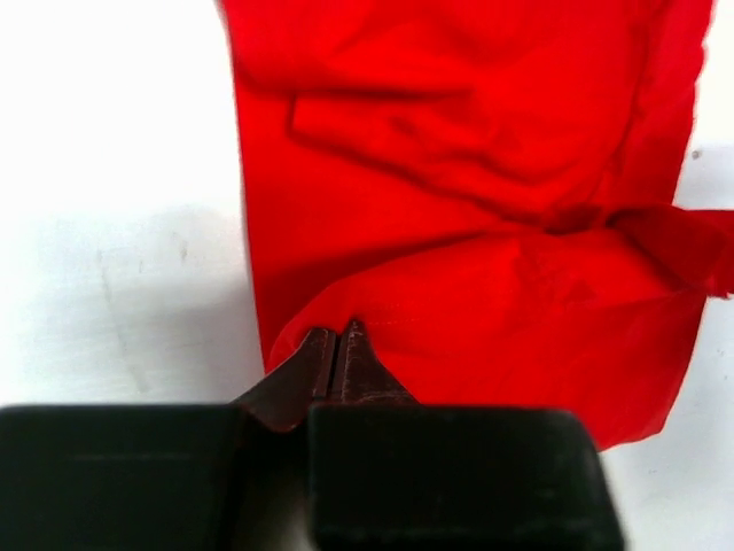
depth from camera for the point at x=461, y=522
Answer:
2.9 centimeters
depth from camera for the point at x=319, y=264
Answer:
20.7 centimeters
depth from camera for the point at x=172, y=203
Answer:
18.7 centimeters
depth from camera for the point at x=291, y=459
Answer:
4.9 centimeters
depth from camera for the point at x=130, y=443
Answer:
3.3 centimeters
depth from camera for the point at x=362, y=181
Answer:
20.5 centimeters
